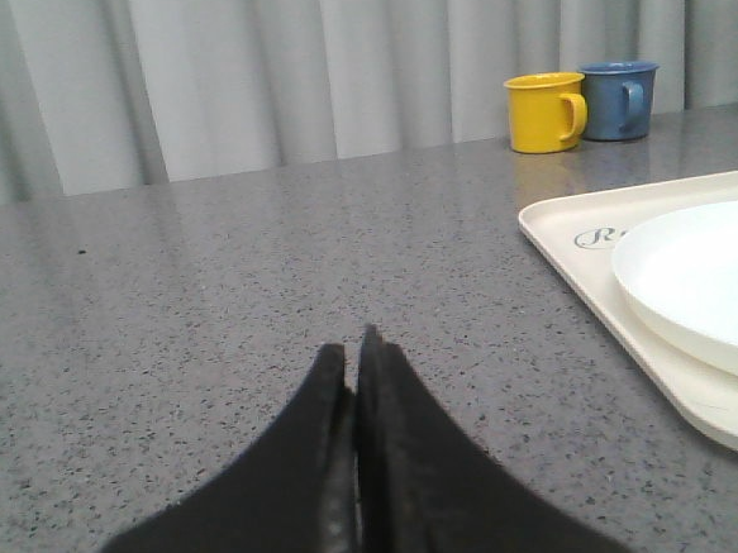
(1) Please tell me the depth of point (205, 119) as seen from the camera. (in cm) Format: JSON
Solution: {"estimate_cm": 67.7}
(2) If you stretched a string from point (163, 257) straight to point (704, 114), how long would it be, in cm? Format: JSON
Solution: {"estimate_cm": 58.4}
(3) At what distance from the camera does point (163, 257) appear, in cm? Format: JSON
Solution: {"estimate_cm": 48.3}
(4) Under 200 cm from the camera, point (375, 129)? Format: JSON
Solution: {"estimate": true}
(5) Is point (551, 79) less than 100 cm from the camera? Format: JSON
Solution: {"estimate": true}
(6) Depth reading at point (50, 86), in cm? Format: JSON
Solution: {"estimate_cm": 64.7}
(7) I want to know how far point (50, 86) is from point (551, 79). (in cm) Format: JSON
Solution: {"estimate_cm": 52.8}
